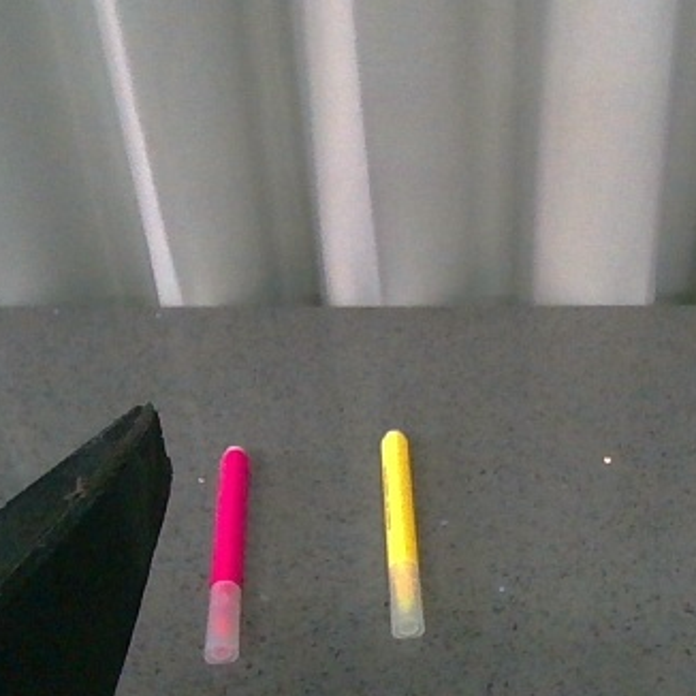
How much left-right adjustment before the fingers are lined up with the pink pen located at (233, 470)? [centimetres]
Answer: Looks like 12.2 centimetres left.
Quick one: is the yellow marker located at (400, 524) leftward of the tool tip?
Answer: yep
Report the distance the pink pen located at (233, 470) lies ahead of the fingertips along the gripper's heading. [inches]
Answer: The pink pen located at (233, 470): 10.9 inches.
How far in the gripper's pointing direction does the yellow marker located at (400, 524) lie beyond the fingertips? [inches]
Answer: 9.4 inches more.
